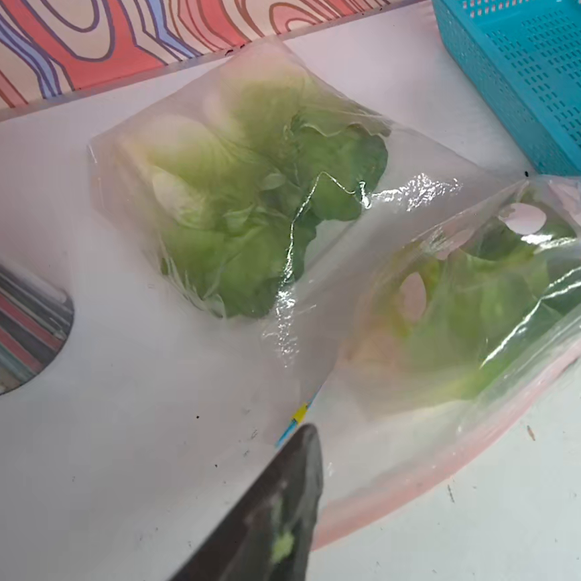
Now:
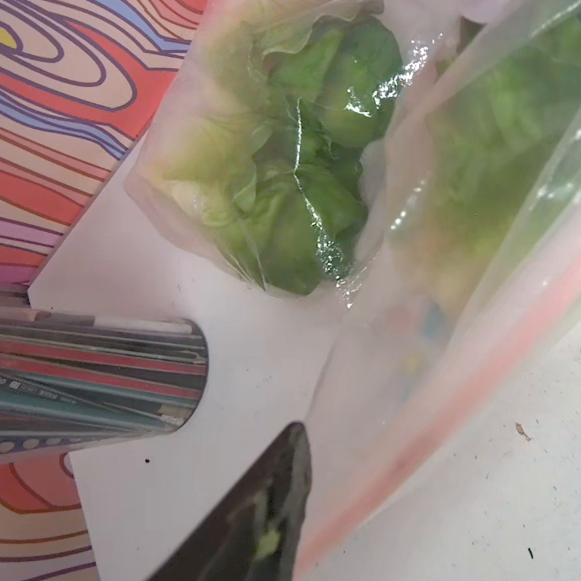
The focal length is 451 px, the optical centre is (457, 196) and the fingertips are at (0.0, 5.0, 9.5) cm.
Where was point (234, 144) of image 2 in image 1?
[235, 169]
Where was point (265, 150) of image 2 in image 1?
[270, 191]
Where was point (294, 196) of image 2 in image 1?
[262, 233]
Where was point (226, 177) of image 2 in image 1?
[219, 192]
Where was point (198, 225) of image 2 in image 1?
[162, 215]
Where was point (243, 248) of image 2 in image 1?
[201, 255]
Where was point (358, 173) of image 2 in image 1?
[311, 238]
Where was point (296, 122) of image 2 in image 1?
[295, 181]
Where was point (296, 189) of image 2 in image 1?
[269, 229]
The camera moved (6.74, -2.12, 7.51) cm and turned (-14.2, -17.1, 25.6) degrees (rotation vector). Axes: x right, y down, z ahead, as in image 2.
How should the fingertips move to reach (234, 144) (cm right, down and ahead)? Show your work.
In image 1: (235, 169)
Lens distortion: small
With the camera's turn undone = (235, 169) rotated by (14.2, 17.1, -25.6) degrees = (364, 129)
Disparity in x = 364 - 234 = 130 px
Pixels from centre = 364 - 457 = -93 px
Depth = (focal length * move right - pixels from centre * move ahead) / disparity = (451 * 6.74 - (-93) * 7.51) / 130 = (3039.74 - (-698.43)) / 130 = 3738.17 / 130 = 28.8 cm
Right of the camera ≈ -14.3 cm
Down from the camera ≈ -3.1 cm
Offset = (right, down, depth) - fingertips = (-14.3, -3.1, 28.8) - (0.0, 5.0, 9.5) = (-14.3, -8.1, 19.3) cm
Would closing now pinch that exact spot? no
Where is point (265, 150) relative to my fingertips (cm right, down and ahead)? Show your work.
In image 1: (270, 191)
Lens distortion: small
With the camera's turn undone = (270, 191) rotated by (14.2, 17.1, -25.6) degrees = (400, 133)
Disparity in x = 400 - 265 = 135 px
Pixels from centre = 400 - 457 = -57 px
Depth = (focal length * move right - pixels from centre * move ahead) / disparity = (451 * 6.74 - (-57) * 7.51) / 135 = (3039.74 - (-428.07)) / 135 = 3467.81 / 135 = 25.7 cm
Right of the camera = (x - centre x) * depth / focal length = (265 - 457) * 25.7 / 451 = -10.9 cm
Down from the camera = (y - centre y) * depth / focal length = (150 - 196) * 25.7 / 451 = -2.6 cm
Offset = (right, down, depth) - fingertips = (-10.9, -2.6, 25.7) - (0.0, 5.0, 9.5) = (-10.9, -7.6, 16.2) cm
Would closing now pinch that exact spot? no
